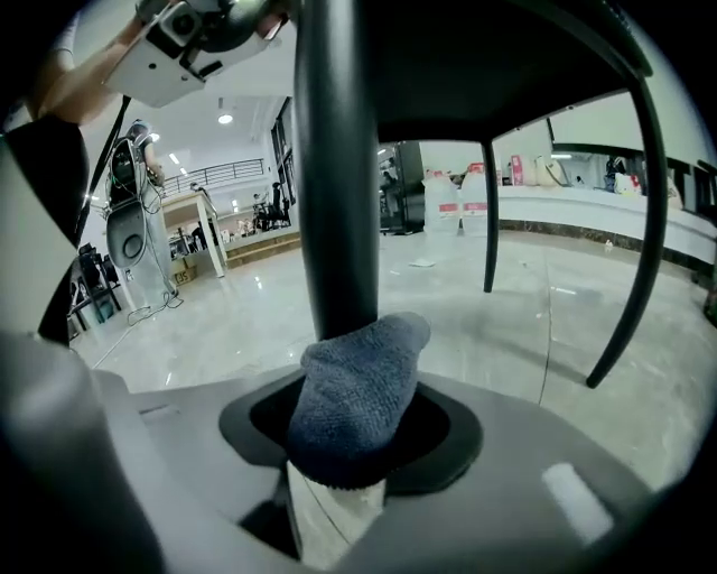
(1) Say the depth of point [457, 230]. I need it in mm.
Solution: It's about 1224 millimeters away.
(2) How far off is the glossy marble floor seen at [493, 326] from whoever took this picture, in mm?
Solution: Looks like 259 millimeters.
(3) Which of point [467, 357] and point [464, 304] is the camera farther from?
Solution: Point [464, 304].
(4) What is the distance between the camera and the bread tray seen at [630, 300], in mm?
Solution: There isn't a bread tray in this view.
